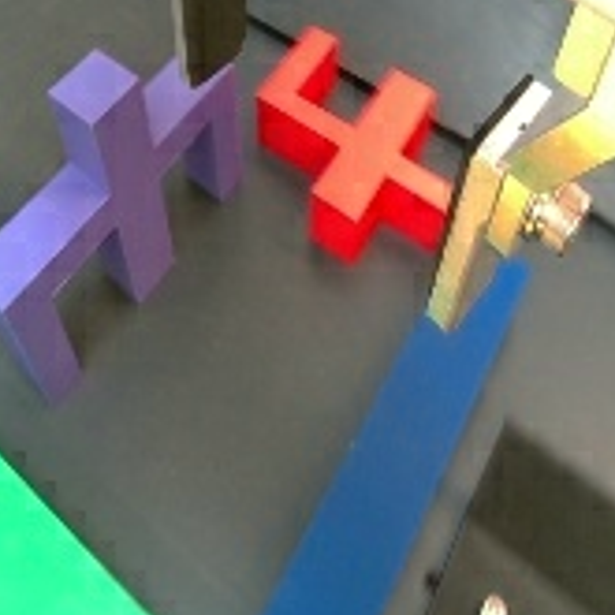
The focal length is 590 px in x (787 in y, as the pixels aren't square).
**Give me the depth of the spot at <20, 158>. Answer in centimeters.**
Maybe 34.0 centimeters.

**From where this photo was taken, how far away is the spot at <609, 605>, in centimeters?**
It's roughly 25.4 centimeters from the lens.

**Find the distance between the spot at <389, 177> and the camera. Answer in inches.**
13.3 inches.

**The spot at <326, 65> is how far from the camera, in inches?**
The depth is 15.4 inches.

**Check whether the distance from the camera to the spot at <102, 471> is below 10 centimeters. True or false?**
false

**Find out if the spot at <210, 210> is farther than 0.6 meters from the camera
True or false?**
false

